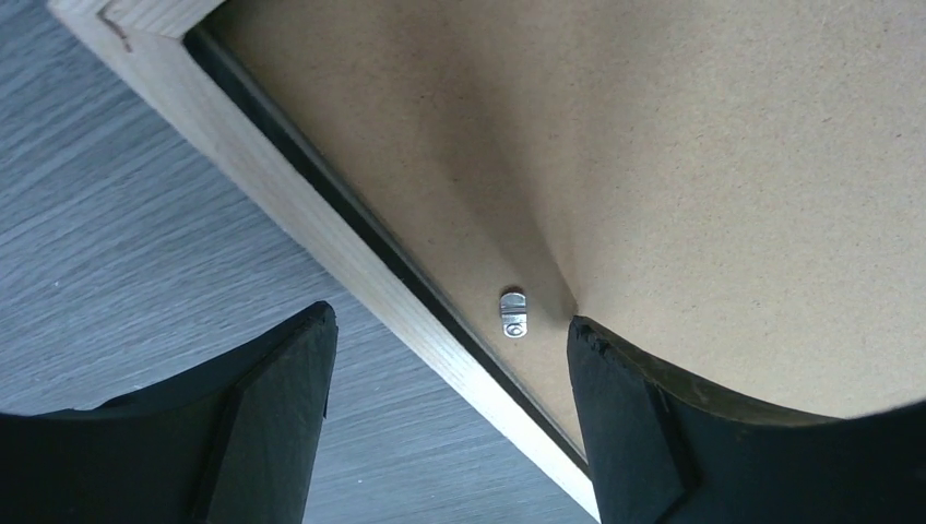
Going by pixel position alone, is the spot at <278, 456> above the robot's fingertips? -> No.
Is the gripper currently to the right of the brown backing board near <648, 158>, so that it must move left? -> No
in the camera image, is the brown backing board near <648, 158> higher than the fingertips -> Yes.
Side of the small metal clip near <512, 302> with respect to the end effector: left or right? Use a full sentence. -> Relative to the gripper, the small metal clip near <512, 302> is on the right.
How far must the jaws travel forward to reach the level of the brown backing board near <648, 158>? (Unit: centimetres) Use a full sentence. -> For the fingertips to be even with the brown backing board near <648, 158>, the arm must advance 1.3 cm.
